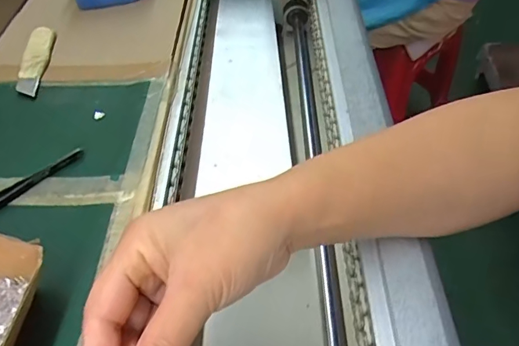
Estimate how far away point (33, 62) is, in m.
0.447
